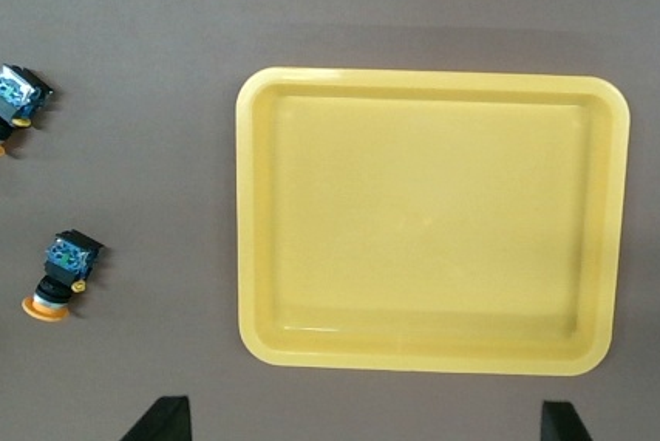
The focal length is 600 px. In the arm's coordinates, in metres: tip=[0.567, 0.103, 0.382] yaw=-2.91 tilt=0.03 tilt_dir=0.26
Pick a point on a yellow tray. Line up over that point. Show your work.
Yellow tray: pixel (430, 215)
Spot straight below the gripper: (410, 211)
Error right in the picture ≈ 0.018 m
Error up in the picture ≈ -0.004 m
Picture right, in the arm's axes = (cos(yaw), sin(yaw)) = (cos(-2.91), sin(-2.91)) = (-0.973, -0.230)
Picture up, in the arm's axes = (-sin(yaw), cos(yaw)) = (0.230, -0.973)
Move = error right · picture right + error up · picture up = 0.018 · (-0.973, -0.230) + (-0.004) · (0.230, -0.973) = (-0.018, 0.000) m
Goal = tip + move = (0.567, 0.103) + (-0.018, 0.000) = (0.549, 0.103) m
Distance to move = √((-0.018)² + 0.000²) = 0.018 m
Lined up to begin with (within 0.02 m)? 0.018 < 0.02, so yes
